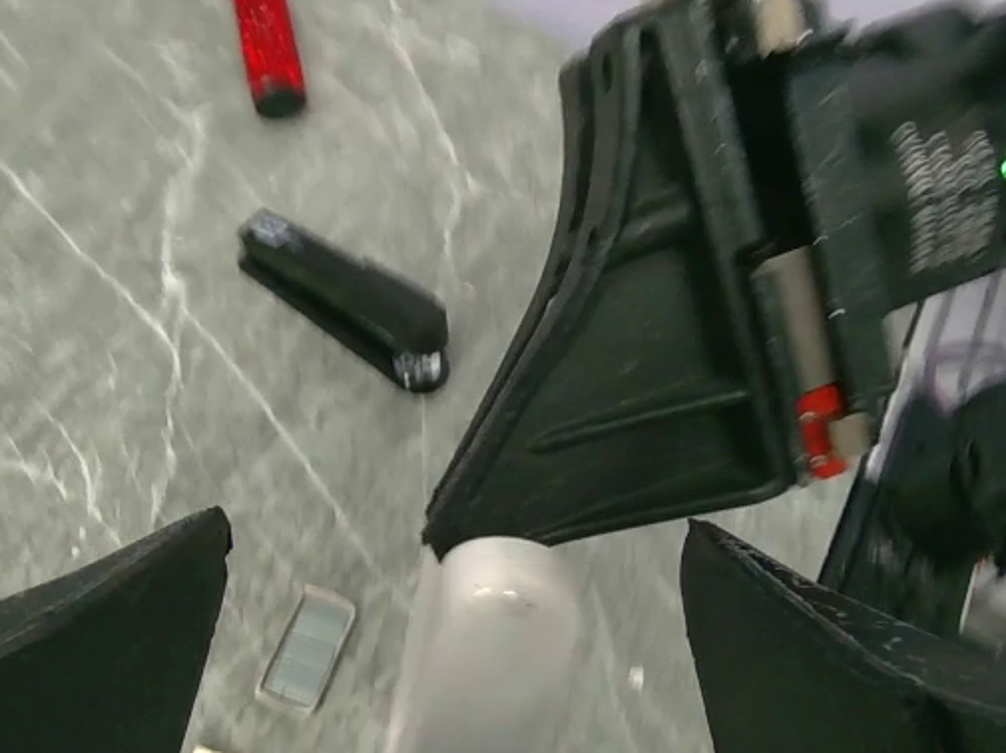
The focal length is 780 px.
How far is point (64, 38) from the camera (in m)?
0.551
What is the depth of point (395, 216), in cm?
53.2
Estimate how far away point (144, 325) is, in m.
0.465
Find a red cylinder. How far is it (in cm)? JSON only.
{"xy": [275, 76], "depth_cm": 52.3}
